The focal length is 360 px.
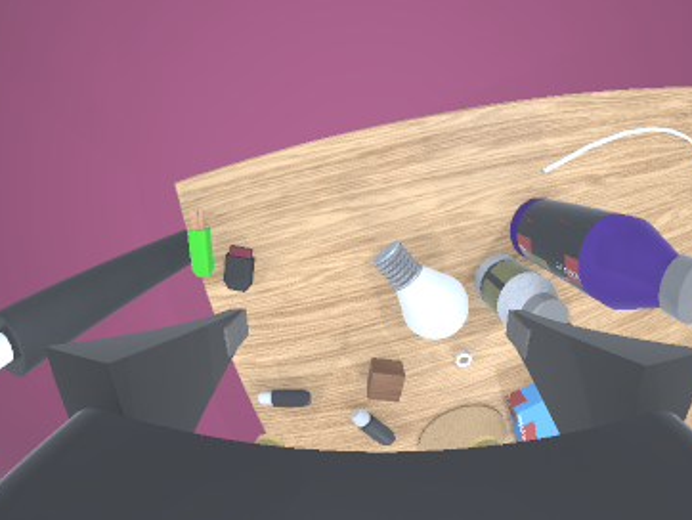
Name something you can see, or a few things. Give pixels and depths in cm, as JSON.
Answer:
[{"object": "bottle", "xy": [517, 289], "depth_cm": 21.3}, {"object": "cube", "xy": [385, 379], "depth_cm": 27.6}, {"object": "bulb", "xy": [423, 293], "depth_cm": 24.0}, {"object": "plug", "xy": [239, 268], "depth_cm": 27.2}]

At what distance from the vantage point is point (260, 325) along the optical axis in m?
0.297

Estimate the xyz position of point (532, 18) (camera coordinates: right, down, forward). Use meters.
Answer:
(0.682, -0.898, 0.985)

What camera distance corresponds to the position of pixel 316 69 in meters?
1.084

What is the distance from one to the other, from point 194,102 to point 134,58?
363 millimetres

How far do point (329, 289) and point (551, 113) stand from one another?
0.235 meters

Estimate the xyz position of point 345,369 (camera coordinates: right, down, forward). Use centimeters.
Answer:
(-0.2, 9.7, 30.5)

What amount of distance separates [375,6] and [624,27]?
3.553ft

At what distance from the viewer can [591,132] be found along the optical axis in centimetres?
24.4

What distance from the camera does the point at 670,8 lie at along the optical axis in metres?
0.877

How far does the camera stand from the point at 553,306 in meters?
0.191

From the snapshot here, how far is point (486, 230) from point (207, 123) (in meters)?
1.156

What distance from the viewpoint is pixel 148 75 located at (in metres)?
1.098

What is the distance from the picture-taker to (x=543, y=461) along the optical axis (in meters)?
0.039

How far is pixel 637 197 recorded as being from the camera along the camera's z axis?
0.255 m
